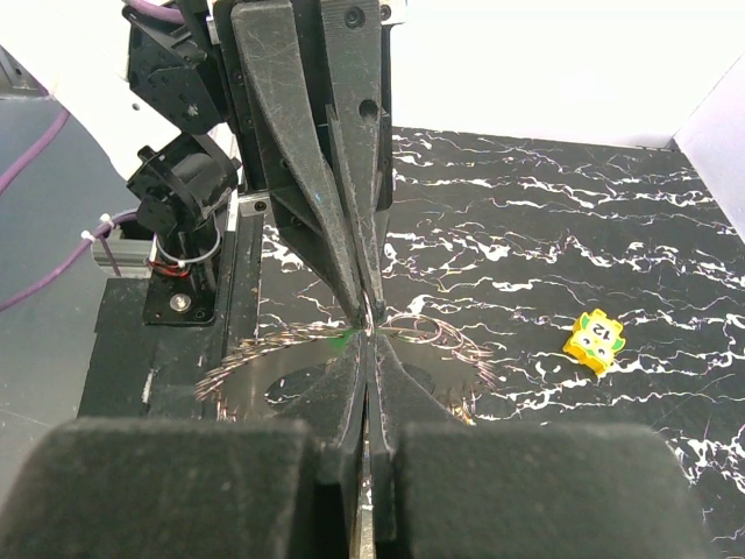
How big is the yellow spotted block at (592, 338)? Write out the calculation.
Real span ≈ 5.1 cm
Edges: (574, 326), (614, 353)
Span in the image = √((614 − 574)² + (353 − 326)²) = 48 px
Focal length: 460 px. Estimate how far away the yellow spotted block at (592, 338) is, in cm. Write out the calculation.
Depth = focal length × real span ÷ span in the image = 460 × 5.1 ÷ 48 = 48.9 cm
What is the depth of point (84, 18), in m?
0.291
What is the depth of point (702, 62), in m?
0.704
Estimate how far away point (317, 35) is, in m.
0.173
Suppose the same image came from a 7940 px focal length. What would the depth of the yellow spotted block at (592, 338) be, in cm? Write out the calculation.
Depth = focal length × real span ÷ span in the image = 7940 × 5.1 ÷ 48 = 843.6 cm
